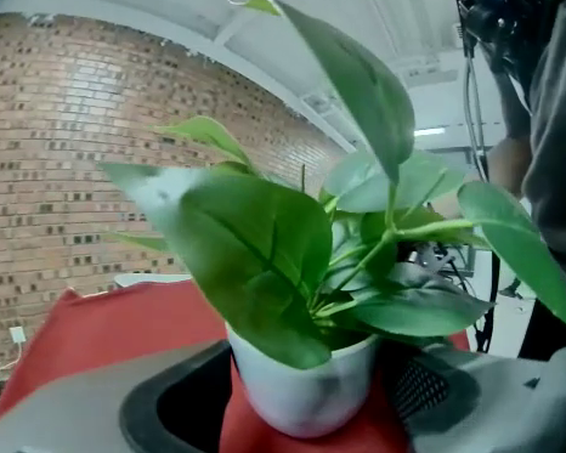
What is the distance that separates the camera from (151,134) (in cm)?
117.8

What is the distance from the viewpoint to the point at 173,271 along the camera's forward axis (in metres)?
1.279

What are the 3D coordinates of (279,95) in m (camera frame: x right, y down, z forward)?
(-0.077, -1.701, 2.179)

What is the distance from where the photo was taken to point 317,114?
2.775 metres

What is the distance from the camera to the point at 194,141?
56.29 inches

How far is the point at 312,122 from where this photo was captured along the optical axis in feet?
8.874

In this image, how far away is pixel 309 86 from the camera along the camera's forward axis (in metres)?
2.463

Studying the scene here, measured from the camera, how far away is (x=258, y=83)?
6.291ft

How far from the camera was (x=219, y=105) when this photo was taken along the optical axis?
5.203 ft

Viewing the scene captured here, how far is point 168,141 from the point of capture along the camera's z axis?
4.184 feet
